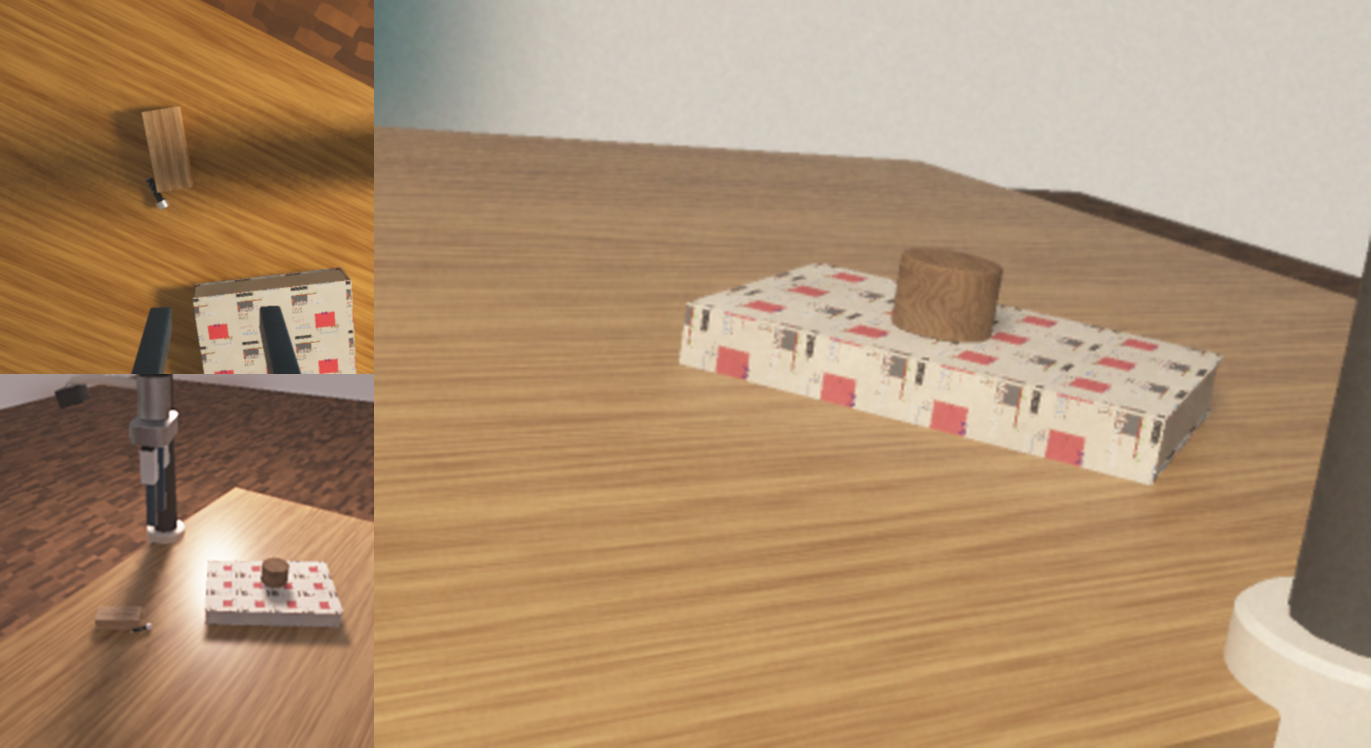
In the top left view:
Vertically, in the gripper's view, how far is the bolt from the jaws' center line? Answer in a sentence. The gripper's vertical error to the bolt, expressed in its own frame, is 13 mm up.
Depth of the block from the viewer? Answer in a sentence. The block is at a depth of 339 mm.
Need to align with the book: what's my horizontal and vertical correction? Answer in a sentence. The end effector points straight at the book after shifting 99 mm right and 126 mm down.
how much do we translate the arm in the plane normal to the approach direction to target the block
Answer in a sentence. For the TCP to aim directly at the block, the required in-plane correction is 43 mm left and 62 mm up.
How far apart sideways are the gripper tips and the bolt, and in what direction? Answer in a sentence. For the fingers to line up with the bolt, the hand should shift 57 mm left.
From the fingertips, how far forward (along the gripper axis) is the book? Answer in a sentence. Counting only the direction the gripper points, the book is ahead of the jaw tips by 153 mm.
